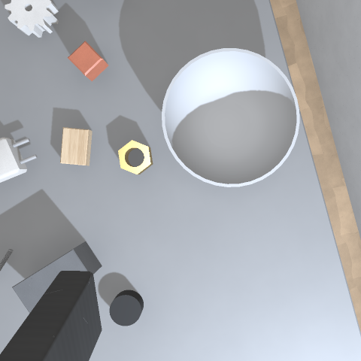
move to the cap in tool frame:
4 in left, 8 in down, 8 in forward
left/right shift for the box at (47, 273):
7 in left
lateral move to align with the bolt:
10 in left
claw tip to the block at (76, 146) distance:
13 in
end effector to the bowl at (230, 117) axial:
12 in
the nut sideways distance from gripper:
5 in left
estimated depth of the bolt:
15 in
jaw tips to the nut forward along the gripper's pointing direction:
11 in
